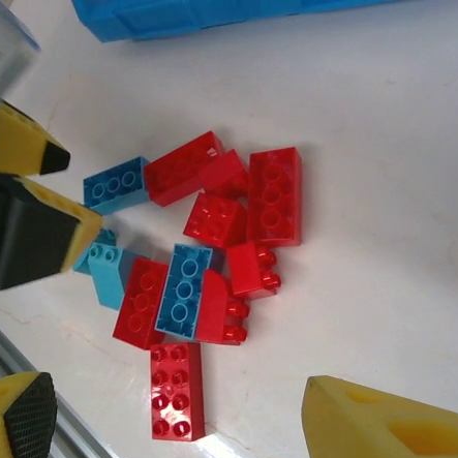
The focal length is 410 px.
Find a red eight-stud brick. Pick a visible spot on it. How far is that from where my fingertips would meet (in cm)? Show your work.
Where the fingertips would meet: at (177, 393), depth ≈ 9.4 cm
Red eight-stud brick: at (176, 391), depth ≈ 27.6 cm
Forward = object depth - fingertip depth = 27.6 - 9.4 = 18.2 cm
Right of the fingertips ≈ 0.2 cm
Down from the fingertips ≈ 6.4 cm
Straight-line distance = sqrt(forward^2 + right^2 + down^2) = sqrt(18.2^2 + 0.2^2 + 6.4^2) = 19.3 cm
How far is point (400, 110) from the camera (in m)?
0.261
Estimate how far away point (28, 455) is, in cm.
8.0
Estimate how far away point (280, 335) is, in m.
0.267
